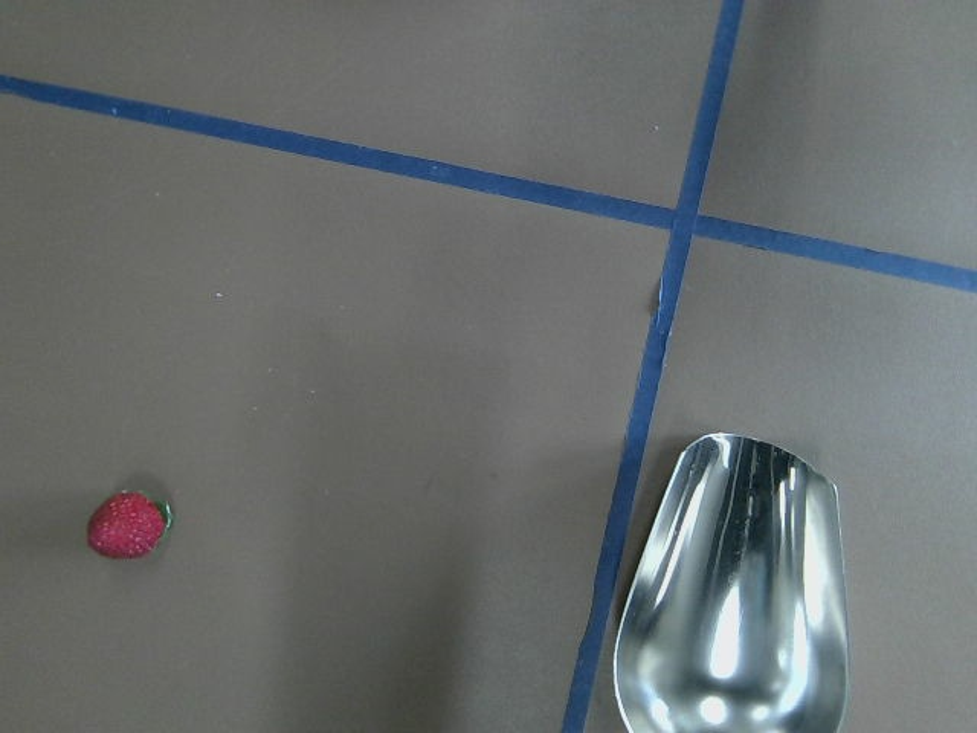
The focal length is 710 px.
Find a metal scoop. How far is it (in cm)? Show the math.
Position in the image: (733, 597)
Endpoints: (631, 583), (843, 583)
Size in the image = 843 - 631 = 212 px
Actual size ~ 9.5 cm
Distance from the camera = focal length * actual size / size in the image = 710 * 9.5 / 212 = 31.8 cm
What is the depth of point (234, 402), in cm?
34.6
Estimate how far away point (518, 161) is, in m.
0.341
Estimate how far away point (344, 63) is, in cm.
34.7
